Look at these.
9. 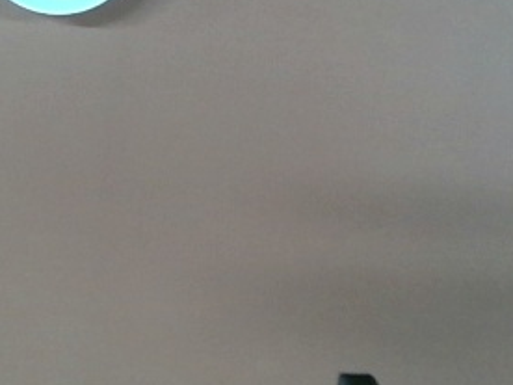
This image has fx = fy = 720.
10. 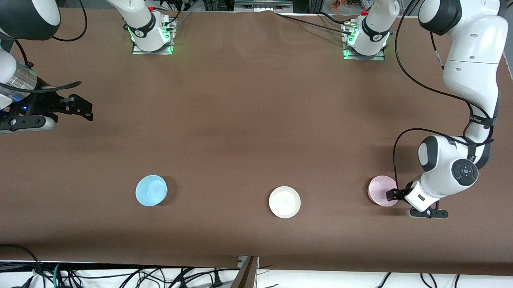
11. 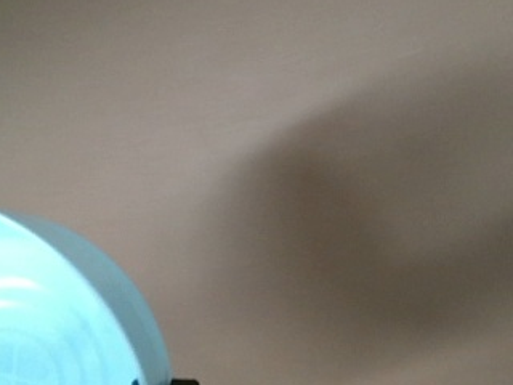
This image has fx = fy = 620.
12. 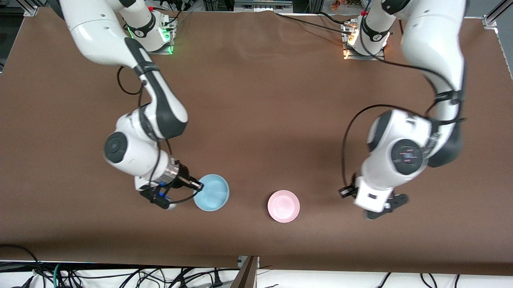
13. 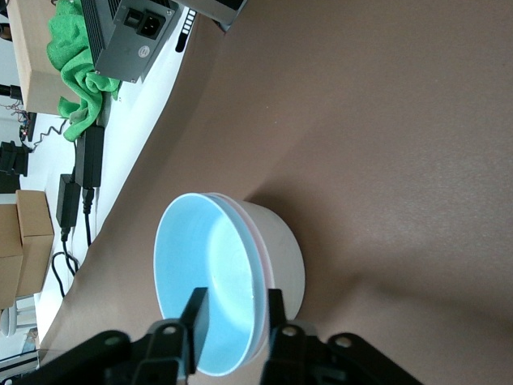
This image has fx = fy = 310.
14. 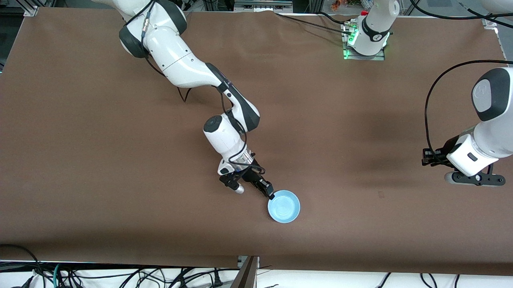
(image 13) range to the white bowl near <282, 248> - 7.8 inches.
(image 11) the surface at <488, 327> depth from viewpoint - 11.4 inches.
